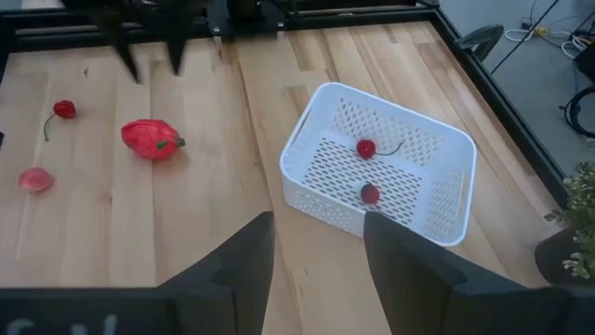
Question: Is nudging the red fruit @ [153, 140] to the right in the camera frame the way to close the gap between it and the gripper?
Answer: Yes.

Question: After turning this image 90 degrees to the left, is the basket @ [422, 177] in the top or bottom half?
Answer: Top.

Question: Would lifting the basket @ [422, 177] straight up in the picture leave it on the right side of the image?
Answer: Yes.

